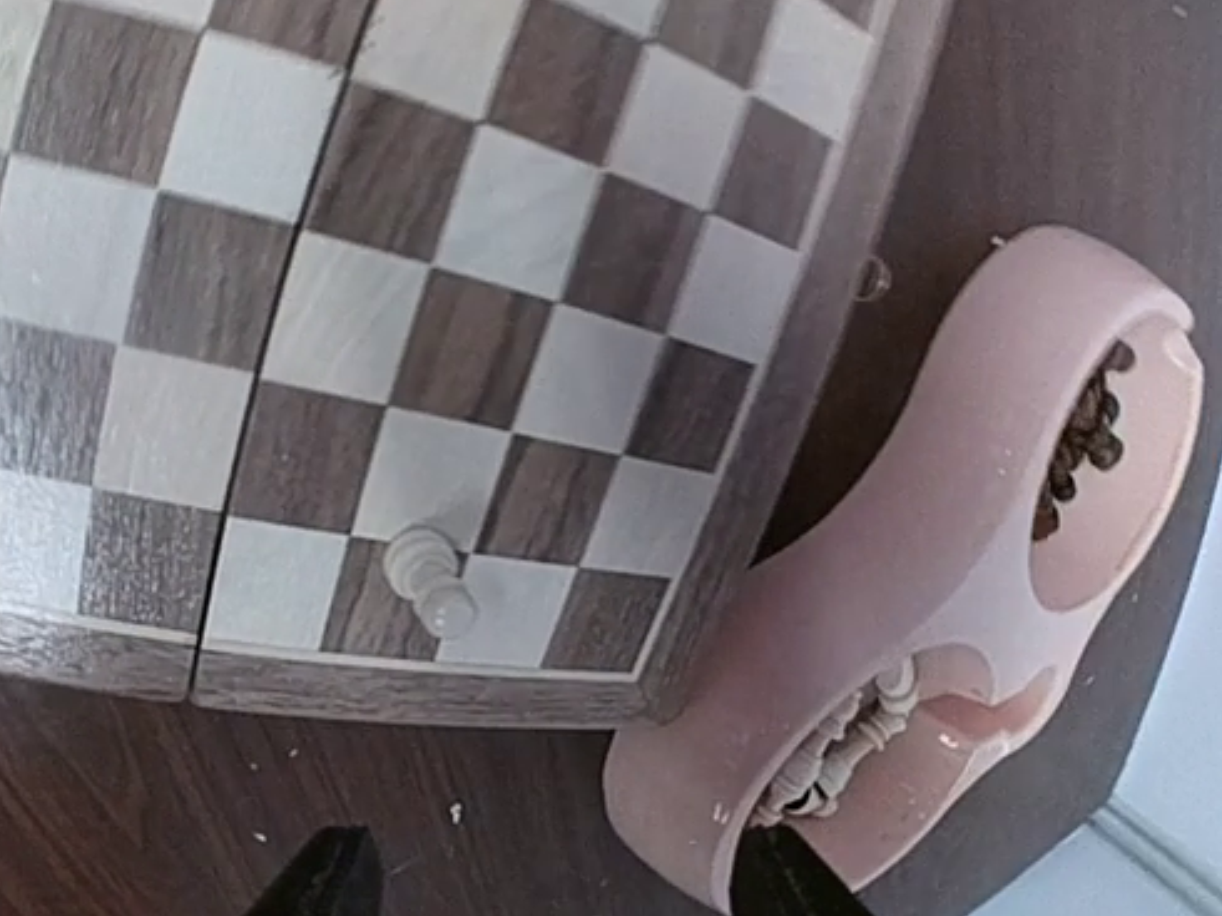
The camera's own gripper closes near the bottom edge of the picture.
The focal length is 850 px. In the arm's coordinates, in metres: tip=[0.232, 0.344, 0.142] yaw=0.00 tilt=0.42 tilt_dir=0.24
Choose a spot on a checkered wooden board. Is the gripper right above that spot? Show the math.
Checkered wooden board: at (389, 168)
Spot straight below the gripper: (363, 539)
Error right in the image: about 0.010 m
Error up in the image: about 0.078 m
Image right, in the arm's axes = (cos(yaw), sin(yaw)) = (cos(0.00), sin(0.00)) = (1.000, 0.000)
Image up, in the arm's axes = (-sin(yaw), cos(yaw)) = (0.000, 1.000)
Move = error right * image right + error up * image up = 0.010 * (1.000, 0.000) + 0.078 * (0.000, 1.000) = (0.010, 0.078) m
Target = tip + move = (0.232, 0.344) + (0.010, 0.078) = (0.242, 0.422) m
Distance to move = sqrt(0.010^2 + 0.078^2) = 0.079 m
Lined up (within 0.02 m)? 0.079 >= 0.02, so no
